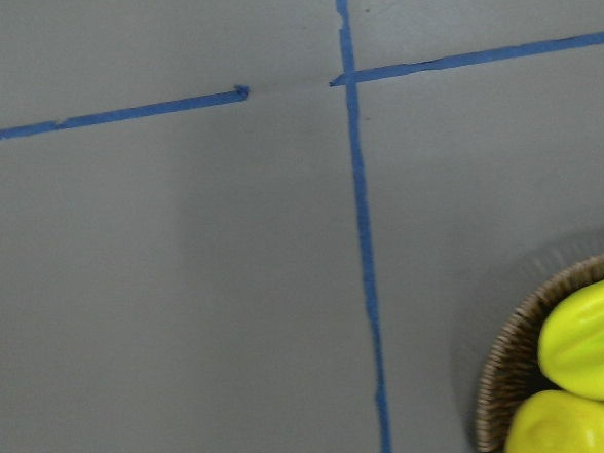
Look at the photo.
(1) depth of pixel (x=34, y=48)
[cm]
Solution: About 45.2 cm.
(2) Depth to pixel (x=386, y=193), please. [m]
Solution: I'd say 0.377 m.
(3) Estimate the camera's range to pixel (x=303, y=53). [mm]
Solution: Depth: 406 mm.
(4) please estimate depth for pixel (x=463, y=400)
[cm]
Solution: 34.5 cm.
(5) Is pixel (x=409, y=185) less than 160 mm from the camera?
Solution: No.
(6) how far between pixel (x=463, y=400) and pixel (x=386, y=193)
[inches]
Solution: It comes to 6.5 in.
